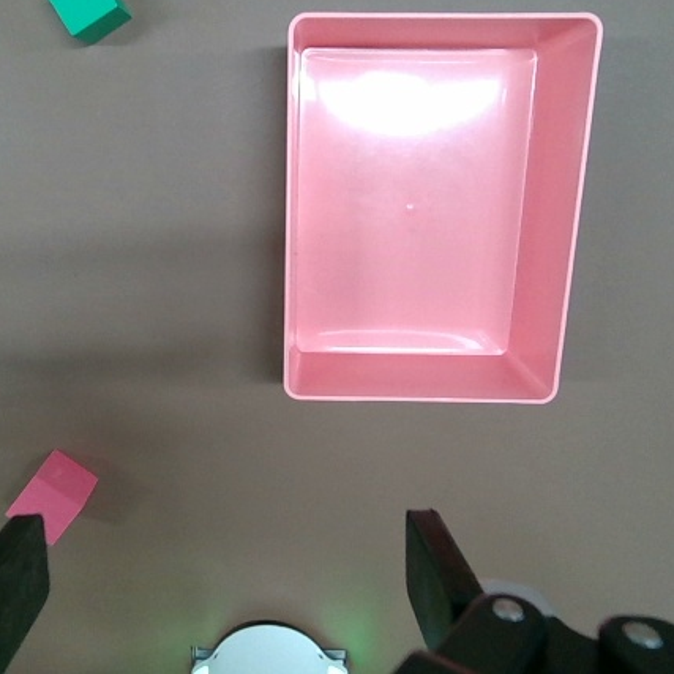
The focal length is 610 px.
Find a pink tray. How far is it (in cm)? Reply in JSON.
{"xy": [441, 125], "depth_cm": 58.2}
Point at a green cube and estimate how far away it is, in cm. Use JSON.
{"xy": [86, 2], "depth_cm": 52.2}
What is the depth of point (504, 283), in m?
0.617
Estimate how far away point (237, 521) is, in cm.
69.8
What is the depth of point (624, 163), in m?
0.585
